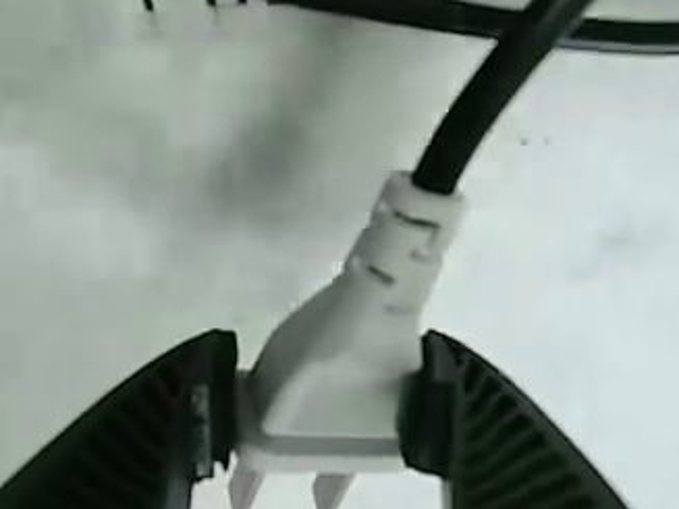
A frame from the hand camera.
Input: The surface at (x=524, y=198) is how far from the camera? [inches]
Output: 5.1
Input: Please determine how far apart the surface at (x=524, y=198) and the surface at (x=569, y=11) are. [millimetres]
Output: 41
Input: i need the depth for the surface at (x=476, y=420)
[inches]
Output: 4.4
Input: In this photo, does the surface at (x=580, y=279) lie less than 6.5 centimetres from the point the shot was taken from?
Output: No
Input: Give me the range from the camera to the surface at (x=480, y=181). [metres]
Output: 0.128
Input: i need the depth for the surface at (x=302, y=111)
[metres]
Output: 0.124
